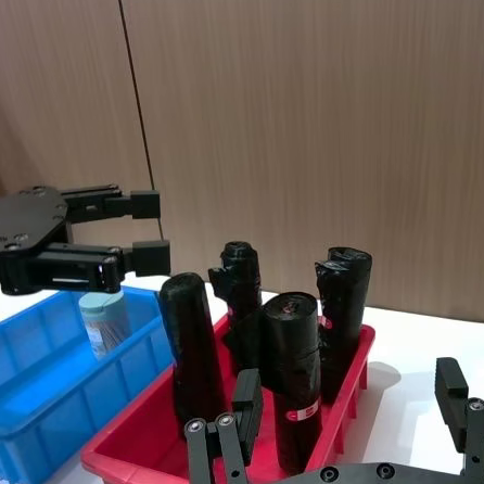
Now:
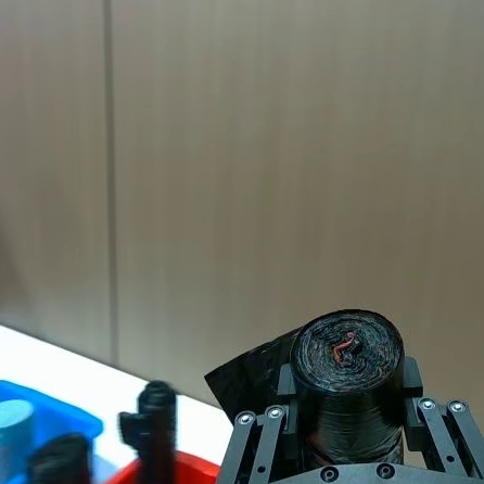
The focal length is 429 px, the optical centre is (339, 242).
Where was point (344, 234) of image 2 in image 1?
[371, 103]
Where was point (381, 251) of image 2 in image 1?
[408, 113]
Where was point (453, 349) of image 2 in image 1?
[481, 193]
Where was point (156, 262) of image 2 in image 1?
[193, 166]
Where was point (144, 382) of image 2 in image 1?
hidden
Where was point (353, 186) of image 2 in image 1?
[375, 54]
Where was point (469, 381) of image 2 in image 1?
out of view
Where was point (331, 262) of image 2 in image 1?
[362, 132]
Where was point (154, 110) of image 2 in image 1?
[169, 13]
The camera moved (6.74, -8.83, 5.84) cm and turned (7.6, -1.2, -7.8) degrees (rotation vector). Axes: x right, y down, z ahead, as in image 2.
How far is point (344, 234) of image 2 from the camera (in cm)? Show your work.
In image 1: (371, 103)
Lens distortion: small
With the camera's turn undone = (371, 103) rotated by (-7.6, 1.2, 7.8) degrees = (393, 169)
Disparity in y = 169 - 234 = -65 px
Pixels from centre = 169 - 242 = -73 px
Depth = (focal length * move down - pixels from centre * move ahead) / disparity = (429 * (-8.83) - (-73) * 5.84) / (-65) = (-3788.07 - (-426.32)) / (-65) = -3361.75 / (-65) = 51.7 cm
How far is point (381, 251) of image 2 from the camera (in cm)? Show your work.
In image 1: (408, 113)
Lens distortion: small
With the camera's turn undone = (408, 113) rotated by (-7.6, 1.2, 7.8) degrees = (428, 183)
Disparity in y = 183 - 251 = -68 px
Pixels from centre = 183 - 242 = -59 px
Depth = (focal length * move down - pixels from centre * move ahead) / disparity = (429 * (-8.83) - (-59) * 5.84) / (-68) = (-3788.07 - (-344.56)) / (-68) = -3443.51 / (-68) = 50.6 cm
